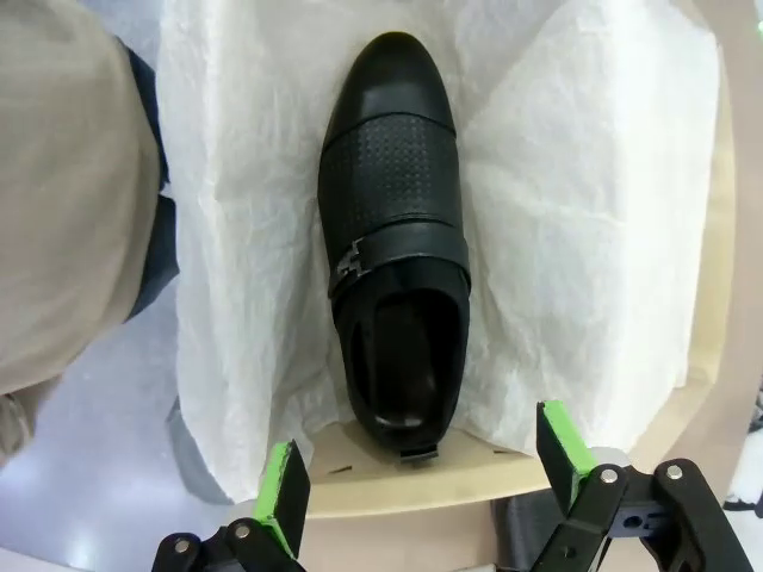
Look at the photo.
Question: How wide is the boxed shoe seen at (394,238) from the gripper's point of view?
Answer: Approx. 0.078 meters.

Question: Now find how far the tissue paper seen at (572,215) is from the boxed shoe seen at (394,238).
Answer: Approx. 0.101 meters.

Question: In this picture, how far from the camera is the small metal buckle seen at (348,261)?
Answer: Approx. 0.228 meters.

